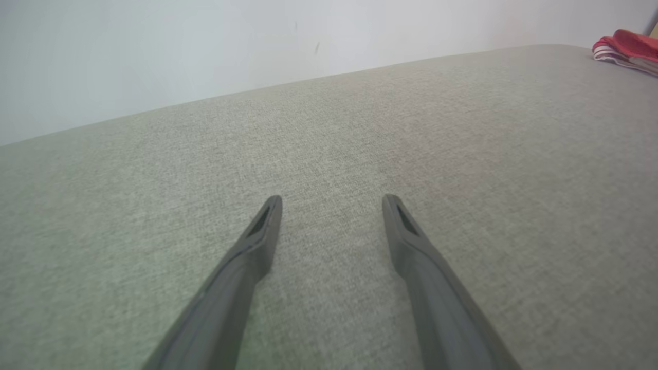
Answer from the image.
[request] The surface at [449, 70] is less than 20 cm from camera, true? Write 1 for yes and 0 for no.
[reply] 0
[request] Does the camera see the surface at [167, 201] from a shorter distance than the surface at [597, 348]? Write 1 for yes and 0 for no.
[reply] 0
[request] Depth estimate for the surface at [490, 111], please. Answer in centimeters.
[reply] 18.1 cm
[request] Give the 3D distance separating the surface at [367, 340] and the surface at [449, 70]. Answer in centimeters.
[reply] 27.1 cm
